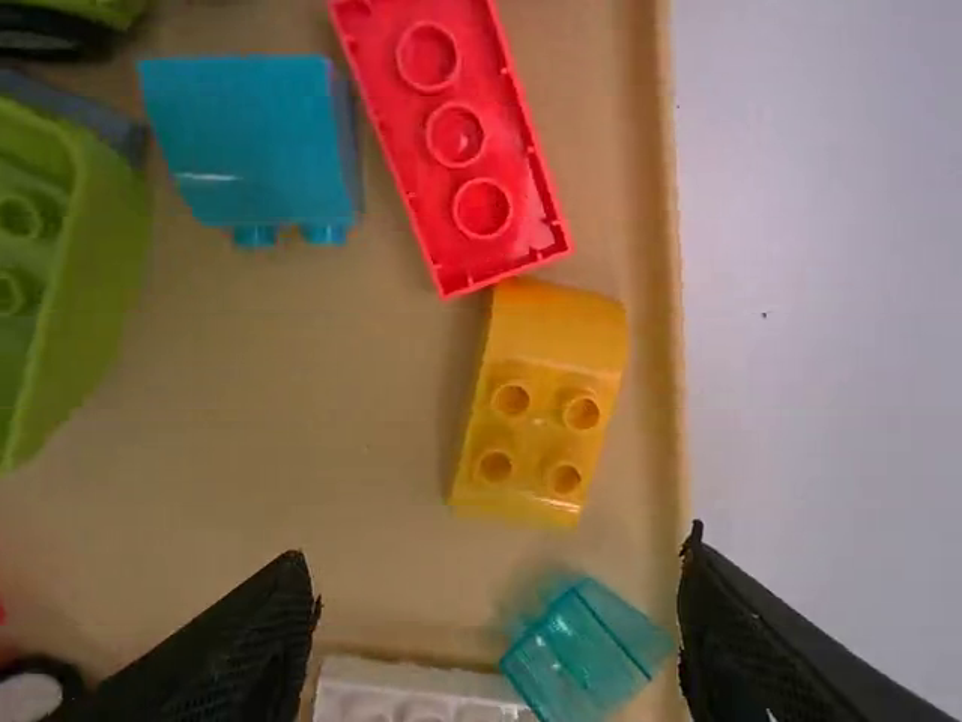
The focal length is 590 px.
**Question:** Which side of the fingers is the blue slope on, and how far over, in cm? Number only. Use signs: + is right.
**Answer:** -4.5

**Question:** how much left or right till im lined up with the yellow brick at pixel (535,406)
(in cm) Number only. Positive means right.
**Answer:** 0.9

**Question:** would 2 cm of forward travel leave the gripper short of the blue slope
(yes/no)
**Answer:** yes

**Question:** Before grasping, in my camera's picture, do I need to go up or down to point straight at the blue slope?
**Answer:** up

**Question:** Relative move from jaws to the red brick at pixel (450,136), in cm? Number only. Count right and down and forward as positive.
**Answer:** (-1.0, -6.2, 6.1)

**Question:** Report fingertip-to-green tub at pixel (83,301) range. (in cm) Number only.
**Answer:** 9.1

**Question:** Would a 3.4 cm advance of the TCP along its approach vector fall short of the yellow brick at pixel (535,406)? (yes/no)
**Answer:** yes

